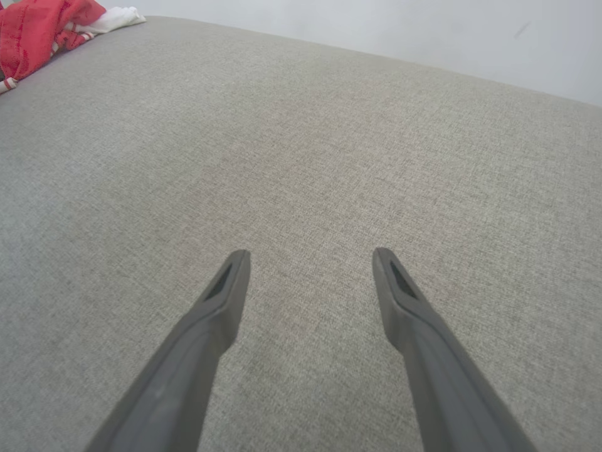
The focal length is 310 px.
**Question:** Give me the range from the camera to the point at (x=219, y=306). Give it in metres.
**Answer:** 0.083 m.

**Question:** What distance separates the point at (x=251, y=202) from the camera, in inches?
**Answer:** 7.0 in.

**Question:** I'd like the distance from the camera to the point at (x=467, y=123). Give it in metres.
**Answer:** 0.211 m.

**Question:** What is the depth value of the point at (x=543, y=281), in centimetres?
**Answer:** 12.7 cm.

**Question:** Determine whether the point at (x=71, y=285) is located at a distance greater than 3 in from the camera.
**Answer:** Yes.

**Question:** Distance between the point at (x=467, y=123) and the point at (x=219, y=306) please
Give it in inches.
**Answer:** 8.3 in.

